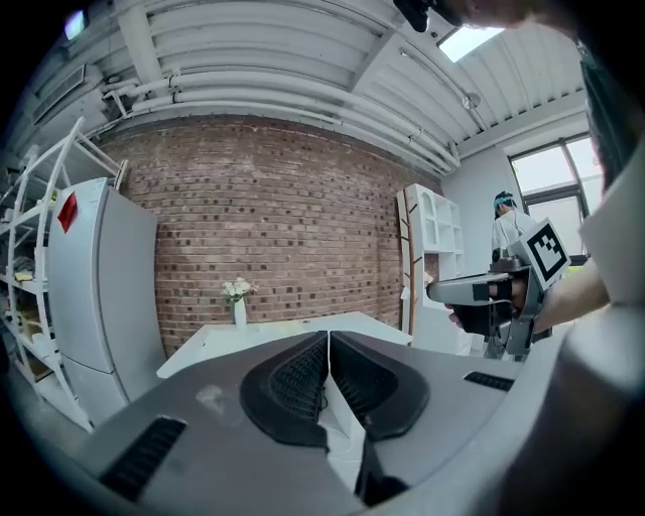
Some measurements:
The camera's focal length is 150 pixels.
measured depth of the spot at x=294, y=298: 111.1 cm
the spot at x=272, y=124 camera depth: 109.6 cm
the spot at x=236, y=240-the spot at x=388, y=260 closer to camera: the spot at x=236, y=240
Distance (the spot at x=336, y=338, the spot at x=236, y=240): 109.2 cm
the spot at x=292, y=304 depth beyond the spot at x=336, y=338: 100.3 cm
the spot at x=375, y=317 depth estimate: 138.0 cm
